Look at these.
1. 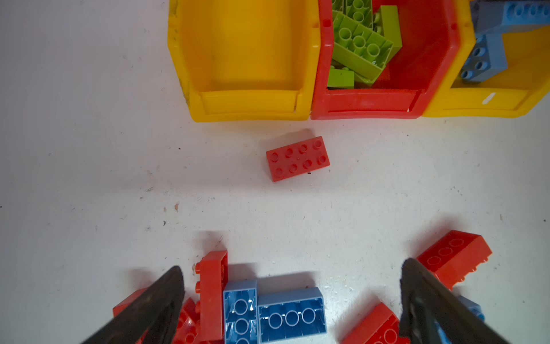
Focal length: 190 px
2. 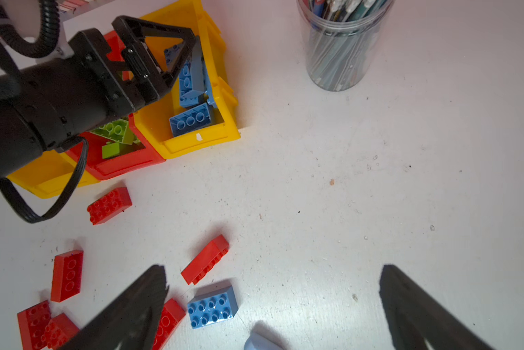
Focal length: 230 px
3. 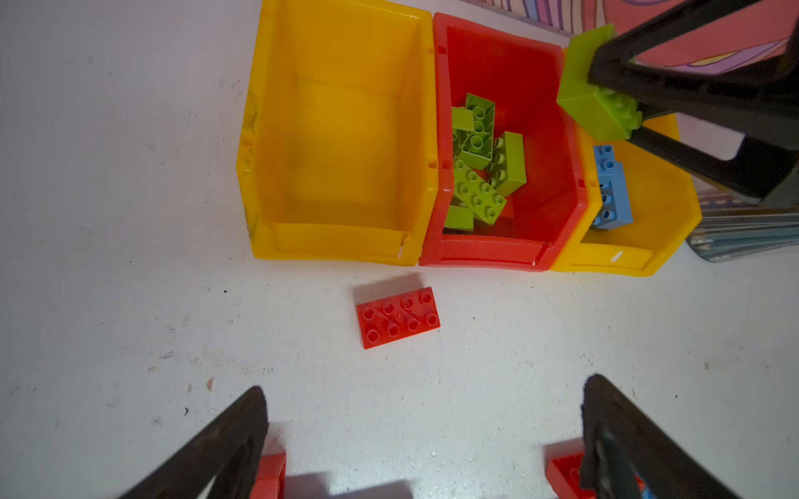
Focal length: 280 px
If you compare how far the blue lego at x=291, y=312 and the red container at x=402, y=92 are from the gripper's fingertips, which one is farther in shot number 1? red container
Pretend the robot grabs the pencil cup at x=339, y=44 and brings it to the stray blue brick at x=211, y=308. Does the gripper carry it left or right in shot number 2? left
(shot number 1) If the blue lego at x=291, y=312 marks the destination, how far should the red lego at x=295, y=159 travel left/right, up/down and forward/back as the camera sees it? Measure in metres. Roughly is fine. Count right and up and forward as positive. [-0.01, -0.14, -0.01]
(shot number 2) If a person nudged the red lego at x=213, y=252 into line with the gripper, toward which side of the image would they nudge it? right
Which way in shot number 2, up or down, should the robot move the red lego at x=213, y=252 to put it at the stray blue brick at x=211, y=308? down
